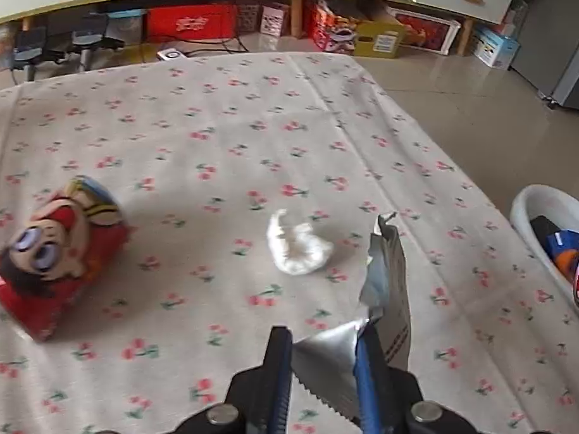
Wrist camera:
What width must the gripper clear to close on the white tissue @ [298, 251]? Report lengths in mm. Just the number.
41

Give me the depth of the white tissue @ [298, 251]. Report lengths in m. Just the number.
0.230

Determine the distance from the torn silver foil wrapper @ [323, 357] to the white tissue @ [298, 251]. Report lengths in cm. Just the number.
11.3

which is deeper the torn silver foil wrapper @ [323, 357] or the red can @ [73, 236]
red can

